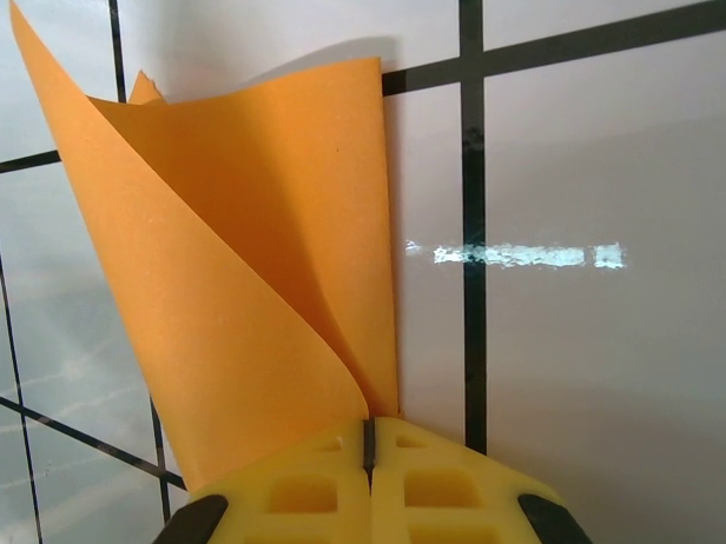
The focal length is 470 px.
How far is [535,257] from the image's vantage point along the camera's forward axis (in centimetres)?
7.4

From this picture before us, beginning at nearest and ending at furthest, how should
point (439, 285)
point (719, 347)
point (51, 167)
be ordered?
point (719, 347) → point (439, 285) → point (51, 167)

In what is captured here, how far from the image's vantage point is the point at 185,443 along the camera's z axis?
106 mm

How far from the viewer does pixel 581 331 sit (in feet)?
0.236

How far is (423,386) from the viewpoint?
0.088 m

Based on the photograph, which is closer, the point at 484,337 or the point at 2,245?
the point at 484,337

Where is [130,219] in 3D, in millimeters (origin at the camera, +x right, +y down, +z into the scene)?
(-46, -10, 91)

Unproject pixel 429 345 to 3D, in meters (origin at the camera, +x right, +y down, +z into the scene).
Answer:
(0.012, 0.014, 0.086)

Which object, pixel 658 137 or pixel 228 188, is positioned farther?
pixel 228 188

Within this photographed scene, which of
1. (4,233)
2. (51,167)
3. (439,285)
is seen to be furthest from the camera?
(4,233)

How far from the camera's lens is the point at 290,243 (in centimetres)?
9.2

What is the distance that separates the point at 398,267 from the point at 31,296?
6.34 inches

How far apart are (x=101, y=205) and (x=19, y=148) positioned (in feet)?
0.351

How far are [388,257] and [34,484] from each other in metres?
0.209

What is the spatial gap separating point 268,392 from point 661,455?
0.225 ft

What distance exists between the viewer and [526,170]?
73 mm

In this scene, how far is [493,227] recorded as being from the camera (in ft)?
0.253

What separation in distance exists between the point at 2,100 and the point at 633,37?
0.655 feet

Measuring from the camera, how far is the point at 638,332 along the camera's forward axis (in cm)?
6.8

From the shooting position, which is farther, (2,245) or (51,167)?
(2,245)

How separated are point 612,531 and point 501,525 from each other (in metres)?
0.030

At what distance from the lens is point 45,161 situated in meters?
0.156

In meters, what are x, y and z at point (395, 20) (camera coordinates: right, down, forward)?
(0.006, -0.044, 0.081)
